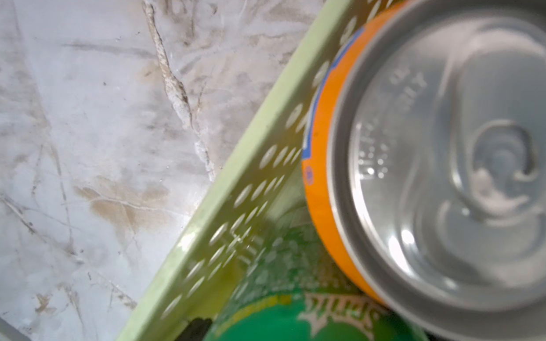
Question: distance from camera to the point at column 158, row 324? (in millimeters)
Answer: roughly 106 mm

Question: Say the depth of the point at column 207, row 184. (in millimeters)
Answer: roughly 180 mm

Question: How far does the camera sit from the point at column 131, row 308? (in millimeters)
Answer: roughly 197 mm

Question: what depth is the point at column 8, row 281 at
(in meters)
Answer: roughly 0.216 m

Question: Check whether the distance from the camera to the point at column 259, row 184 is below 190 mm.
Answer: yes

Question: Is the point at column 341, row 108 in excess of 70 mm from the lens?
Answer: no

